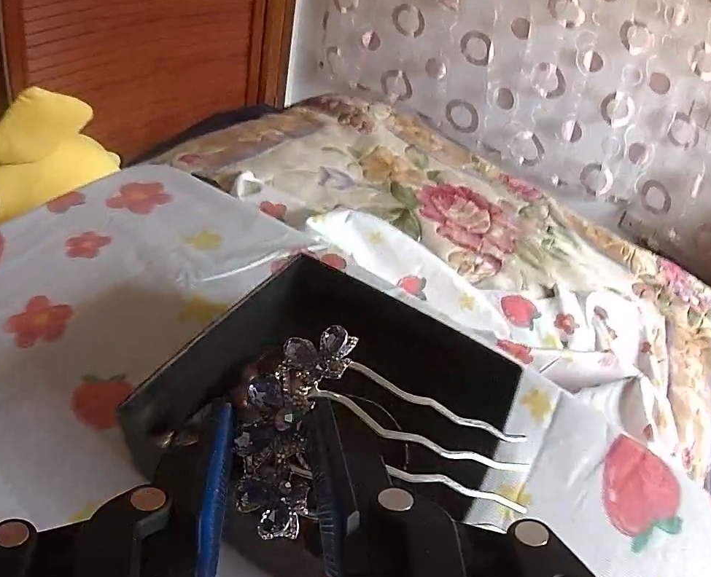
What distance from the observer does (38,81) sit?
603mm

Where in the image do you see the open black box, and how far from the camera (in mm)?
(418, 351), 218 mm

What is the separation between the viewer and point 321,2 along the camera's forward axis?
1.843m

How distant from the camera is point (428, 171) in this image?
1122mm

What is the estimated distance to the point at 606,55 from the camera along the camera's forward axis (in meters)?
1.416

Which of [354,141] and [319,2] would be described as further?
[319,2]

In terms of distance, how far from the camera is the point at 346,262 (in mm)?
329

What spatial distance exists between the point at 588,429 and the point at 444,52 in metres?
1.883

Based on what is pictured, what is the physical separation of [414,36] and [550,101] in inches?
25.71

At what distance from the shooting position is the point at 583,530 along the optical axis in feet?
0.659

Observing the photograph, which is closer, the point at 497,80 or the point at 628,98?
the point at 628,98

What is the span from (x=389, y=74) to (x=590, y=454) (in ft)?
6.580

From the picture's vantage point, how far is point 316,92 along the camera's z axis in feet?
7.002

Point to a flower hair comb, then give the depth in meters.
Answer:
(284, 431), 0.116 meters

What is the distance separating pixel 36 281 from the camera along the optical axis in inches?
9.82

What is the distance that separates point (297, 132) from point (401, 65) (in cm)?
108.7

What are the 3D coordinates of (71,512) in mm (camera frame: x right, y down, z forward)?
(-123, 102, 153)

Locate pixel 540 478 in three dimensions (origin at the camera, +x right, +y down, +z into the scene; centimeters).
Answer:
(10.9, 10.4, 22.3)

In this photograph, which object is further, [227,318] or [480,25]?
[480,25]
